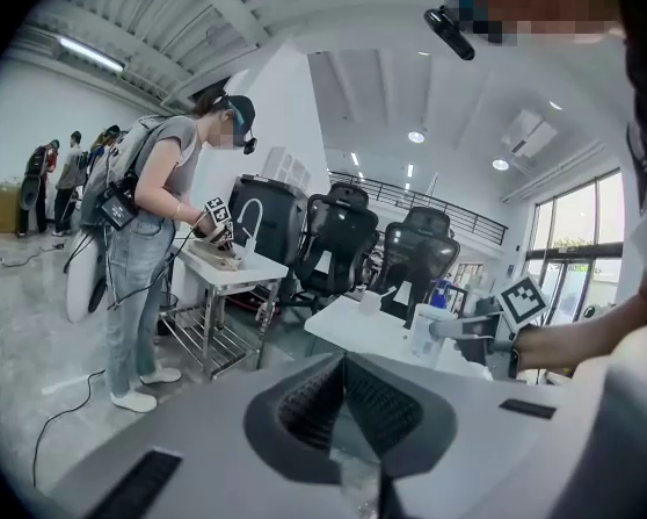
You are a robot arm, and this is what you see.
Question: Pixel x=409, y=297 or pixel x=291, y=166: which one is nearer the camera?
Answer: pixel x=409, y=297

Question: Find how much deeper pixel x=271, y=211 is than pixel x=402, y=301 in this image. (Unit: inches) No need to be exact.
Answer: 7 inches

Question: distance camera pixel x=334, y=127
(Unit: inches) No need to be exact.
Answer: 232 inches

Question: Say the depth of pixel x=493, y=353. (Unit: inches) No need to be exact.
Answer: 7 inches

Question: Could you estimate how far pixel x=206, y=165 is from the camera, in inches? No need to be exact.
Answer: 42 inches

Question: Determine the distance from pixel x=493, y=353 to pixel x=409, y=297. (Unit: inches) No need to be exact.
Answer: 38 inches

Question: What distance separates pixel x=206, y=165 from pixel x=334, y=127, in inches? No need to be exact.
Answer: 264 inches

